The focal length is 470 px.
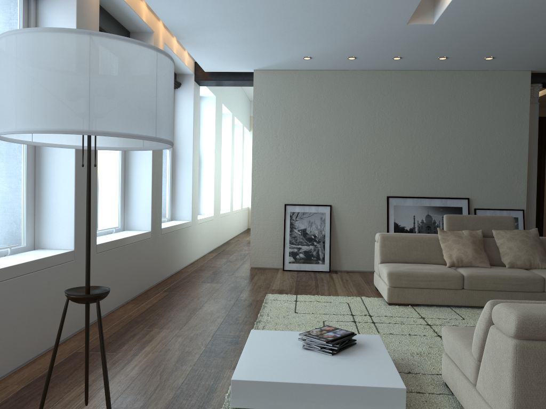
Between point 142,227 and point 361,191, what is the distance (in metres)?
3.23

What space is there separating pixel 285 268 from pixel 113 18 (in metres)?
3.97

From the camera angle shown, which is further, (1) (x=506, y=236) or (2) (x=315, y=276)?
(2) (x=315, y=276)

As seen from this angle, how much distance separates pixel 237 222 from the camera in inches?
488

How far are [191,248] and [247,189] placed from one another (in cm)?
728

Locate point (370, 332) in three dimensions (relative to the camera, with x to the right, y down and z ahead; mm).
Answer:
(811, 1063, 3919)

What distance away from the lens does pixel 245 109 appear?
13534mm

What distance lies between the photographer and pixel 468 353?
94.9 inches

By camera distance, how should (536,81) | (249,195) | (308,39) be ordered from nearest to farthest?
(308,39) < (536,81) < (249,195)

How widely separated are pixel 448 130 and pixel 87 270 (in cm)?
610

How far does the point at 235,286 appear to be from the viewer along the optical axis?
576cm

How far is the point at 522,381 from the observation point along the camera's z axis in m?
1.90

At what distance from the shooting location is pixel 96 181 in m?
4.09

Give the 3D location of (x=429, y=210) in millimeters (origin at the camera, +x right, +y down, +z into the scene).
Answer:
(2290, 90, 6919)

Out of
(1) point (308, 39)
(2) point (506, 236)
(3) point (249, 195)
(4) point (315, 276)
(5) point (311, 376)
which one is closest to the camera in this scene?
(5) point (311, 376)

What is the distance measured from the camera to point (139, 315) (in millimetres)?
4361

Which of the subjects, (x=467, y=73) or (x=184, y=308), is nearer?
(x=184, y=308)

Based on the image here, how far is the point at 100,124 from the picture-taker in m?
1.69

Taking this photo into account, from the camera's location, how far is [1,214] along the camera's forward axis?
11.0 feet

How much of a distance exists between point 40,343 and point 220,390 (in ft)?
4.60

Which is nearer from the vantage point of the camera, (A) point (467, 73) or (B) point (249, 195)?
(A) point (467, 73)

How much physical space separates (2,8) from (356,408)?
3.52 m

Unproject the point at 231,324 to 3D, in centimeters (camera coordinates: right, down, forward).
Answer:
(-37, 105, 415)
